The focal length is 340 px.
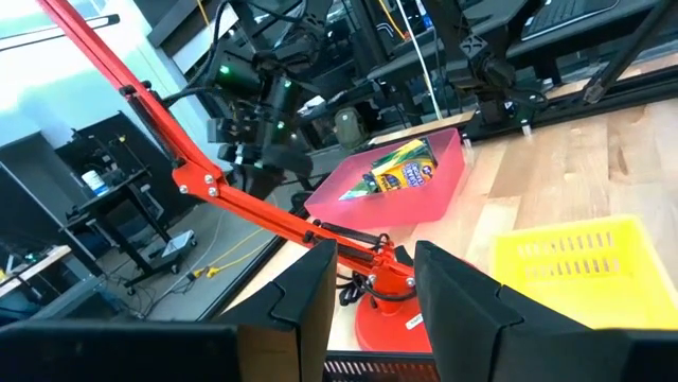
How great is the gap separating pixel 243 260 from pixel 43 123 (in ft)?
9.334

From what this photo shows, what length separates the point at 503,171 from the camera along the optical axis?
54.5 centimetres

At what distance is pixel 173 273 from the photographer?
134.29 inches

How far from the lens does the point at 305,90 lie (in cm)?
49.5

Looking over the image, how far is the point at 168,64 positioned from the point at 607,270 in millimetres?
5319

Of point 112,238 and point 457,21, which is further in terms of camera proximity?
point 112,238

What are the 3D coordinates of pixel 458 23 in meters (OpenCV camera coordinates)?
(0.195, -0.286, 0.572)

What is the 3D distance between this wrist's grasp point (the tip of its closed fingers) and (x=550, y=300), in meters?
0.290

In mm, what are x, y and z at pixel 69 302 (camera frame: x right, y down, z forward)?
(-1877, 745, 2333)

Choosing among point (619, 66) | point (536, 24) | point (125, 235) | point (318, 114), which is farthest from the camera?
point (125, 235)

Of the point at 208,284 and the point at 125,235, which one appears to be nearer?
the point at 208,284

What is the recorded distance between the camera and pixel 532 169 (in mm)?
513

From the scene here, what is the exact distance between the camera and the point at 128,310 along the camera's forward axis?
288.6cm

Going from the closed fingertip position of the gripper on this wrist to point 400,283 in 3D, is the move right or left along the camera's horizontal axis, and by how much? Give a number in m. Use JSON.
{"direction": "right", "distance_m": 0.047}

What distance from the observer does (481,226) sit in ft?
1.497

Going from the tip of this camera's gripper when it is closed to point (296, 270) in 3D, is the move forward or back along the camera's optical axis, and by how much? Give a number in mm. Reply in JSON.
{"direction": "back", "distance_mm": 29}

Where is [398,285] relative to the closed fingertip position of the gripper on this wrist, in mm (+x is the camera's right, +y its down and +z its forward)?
(45, 70, 227)

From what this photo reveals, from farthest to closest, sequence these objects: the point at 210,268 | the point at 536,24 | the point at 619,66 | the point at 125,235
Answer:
1. the point at 125,235
2. the point at 210,268
3. the point at 536,24
4. the point at 619,66

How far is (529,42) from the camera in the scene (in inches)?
33.41

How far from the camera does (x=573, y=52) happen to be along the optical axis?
821mm

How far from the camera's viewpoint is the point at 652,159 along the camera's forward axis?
1.348 feet

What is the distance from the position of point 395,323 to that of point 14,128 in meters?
4.782

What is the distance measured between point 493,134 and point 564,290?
394mm

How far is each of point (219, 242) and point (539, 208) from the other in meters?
3.525

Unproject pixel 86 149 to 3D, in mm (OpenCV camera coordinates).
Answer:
(-2393, -425, 3174)

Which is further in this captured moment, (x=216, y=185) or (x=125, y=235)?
(x=125, y=235)

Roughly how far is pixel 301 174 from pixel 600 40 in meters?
0.799
